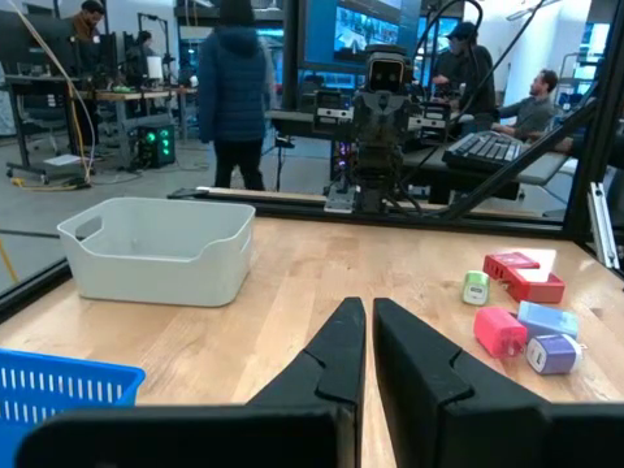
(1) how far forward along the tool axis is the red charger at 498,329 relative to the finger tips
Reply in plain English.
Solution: The approach depth from the fingertips to the red charger at 498,329 is about 26.5cm.
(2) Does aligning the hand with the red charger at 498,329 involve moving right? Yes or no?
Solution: Yes.
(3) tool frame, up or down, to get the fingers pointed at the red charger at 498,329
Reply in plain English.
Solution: In the gripper's own frame, pointing straight at the red charger at 498,329 requires the gripper to move down.
